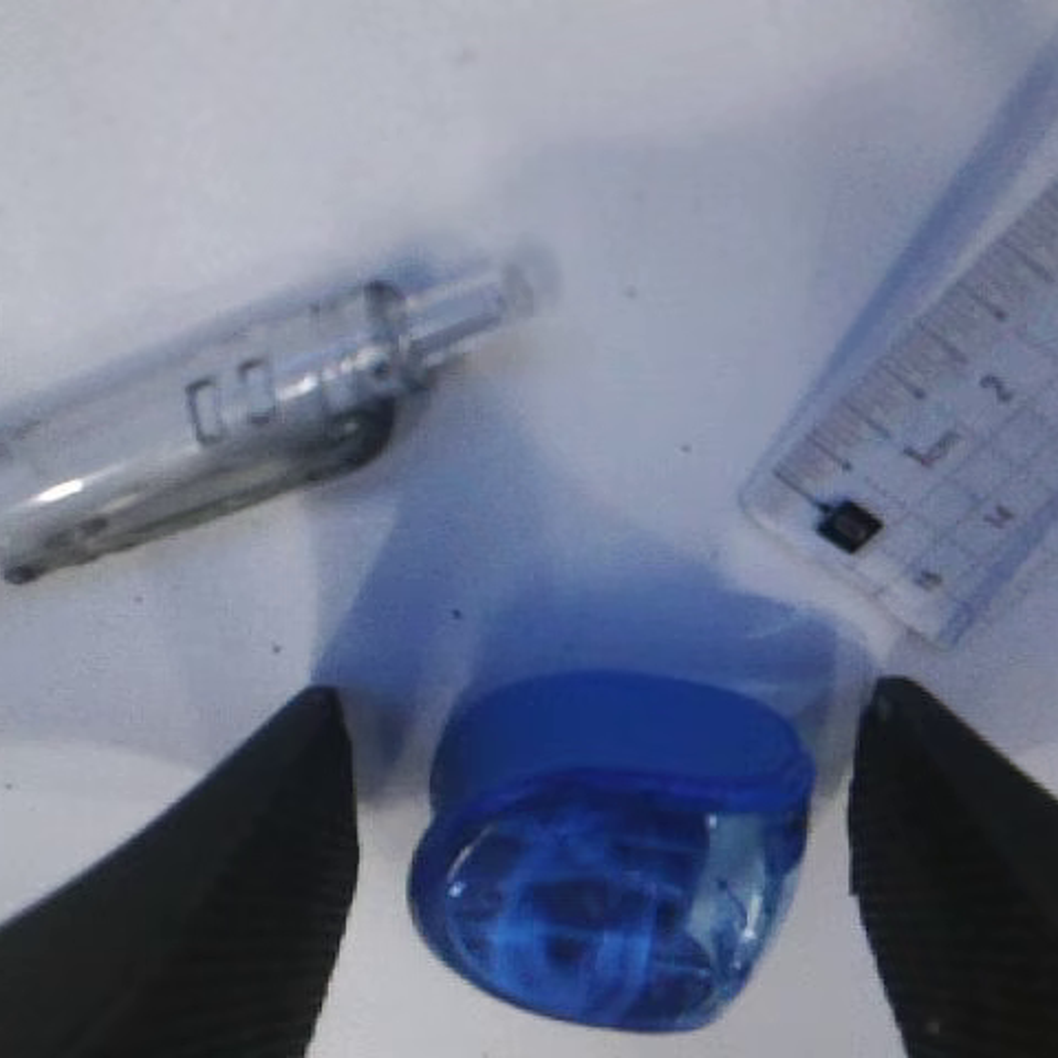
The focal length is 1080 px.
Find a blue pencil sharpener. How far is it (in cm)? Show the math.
Location: (607, 865)
Endpoints: (435, 811), (791, 884)
Apparent size = sqrt((791 - 435)**2 + (884 - 811)**2) = 363 px
True size ~ 3.8 cm
Distance = focal length * true size / apparent size = 1080 * 3.8 / 363 = 11.3 cm
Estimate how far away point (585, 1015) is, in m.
0.12
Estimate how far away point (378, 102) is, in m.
0.09
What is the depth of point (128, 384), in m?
0.10
